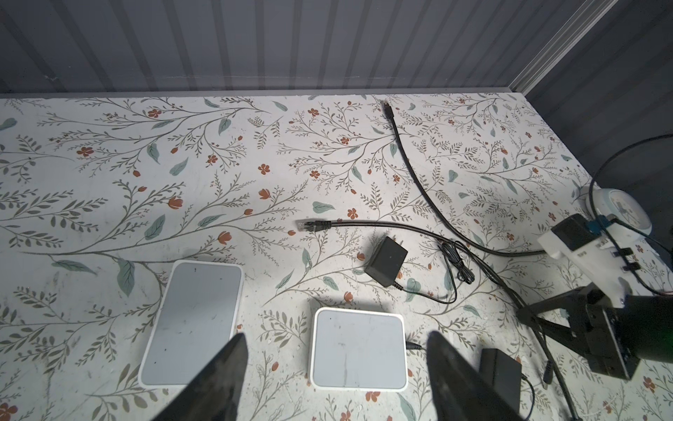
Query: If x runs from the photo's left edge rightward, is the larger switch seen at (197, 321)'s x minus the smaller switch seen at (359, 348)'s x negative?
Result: yes
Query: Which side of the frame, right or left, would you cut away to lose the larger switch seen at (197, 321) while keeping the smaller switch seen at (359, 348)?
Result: left
